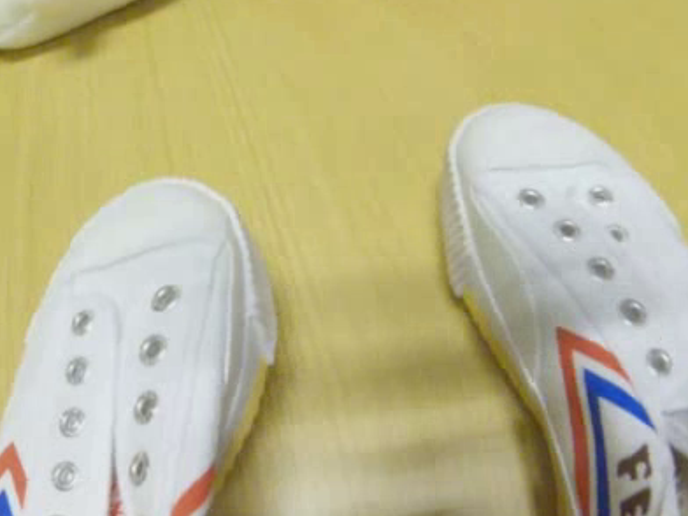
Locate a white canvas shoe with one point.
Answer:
[129,367]

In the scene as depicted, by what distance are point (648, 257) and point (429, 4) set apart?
0.27m

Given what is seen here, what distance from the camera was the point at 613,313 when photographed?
164mm

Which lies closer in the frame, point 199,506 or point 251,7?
point 199,506

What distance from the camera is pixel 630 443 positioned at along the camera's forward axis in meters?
0.14

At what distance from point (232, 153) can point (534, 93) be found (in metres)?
0.17

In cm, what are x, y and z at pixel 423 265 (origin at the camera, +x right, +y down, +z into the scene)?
(3.4, 0.3, 23.5)

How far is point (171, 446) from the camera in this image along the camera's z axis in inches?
4.90

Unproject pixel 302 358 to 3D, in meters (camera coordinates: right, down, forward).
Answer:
(-0.015, 0.045, 0.217)

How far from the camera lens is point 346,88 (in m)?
0.31

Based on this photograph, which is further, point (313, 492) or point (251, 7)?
point (251, 7)

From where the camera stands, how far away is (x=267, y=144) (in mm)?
288

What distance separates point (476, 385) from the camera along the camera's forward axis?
200 millimetres

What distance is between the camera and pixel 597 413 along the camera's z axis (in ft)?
0.48

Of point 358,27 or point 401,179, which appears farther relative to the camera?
point 358,27

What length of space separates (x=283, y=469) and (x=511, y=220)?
0.422ft

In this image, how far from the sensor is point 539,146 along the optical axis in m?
0.21

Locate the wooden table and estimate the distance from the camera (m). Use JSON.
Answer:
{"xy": [365, 88], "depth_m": 0.307}
